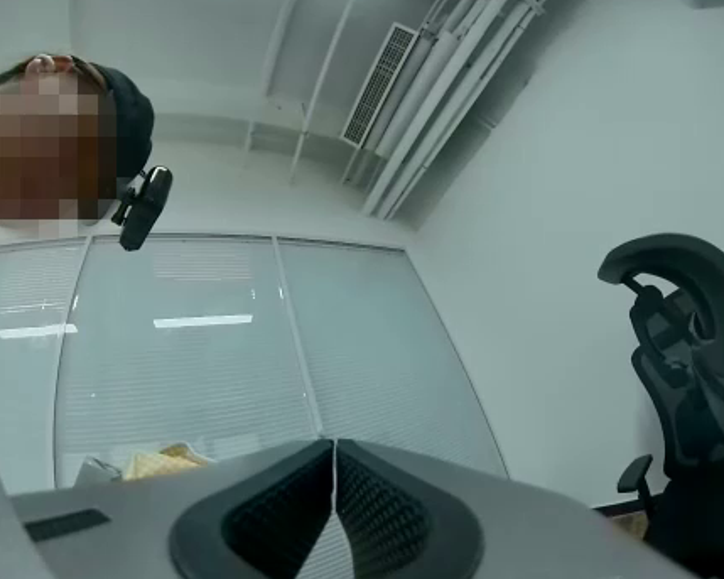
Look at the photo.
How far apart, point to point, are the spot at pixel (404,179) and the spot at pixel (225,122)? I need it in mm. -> Close to 1576 millimetres.
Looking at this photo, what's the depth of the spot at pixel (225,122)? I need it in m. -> Looks like 1.844 metres.
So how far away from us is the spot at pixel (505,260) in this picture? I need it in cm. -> Estimated at 161.8 centimetres.
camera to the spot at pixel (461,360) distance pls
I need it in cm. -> The camera is 164.4 centimetres from the spot at pixel (461,360).
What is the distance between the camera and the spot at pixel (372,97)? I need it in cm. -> It's about 155.8 centimetres away.
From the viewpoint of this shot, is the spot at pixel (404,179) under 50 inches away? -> no
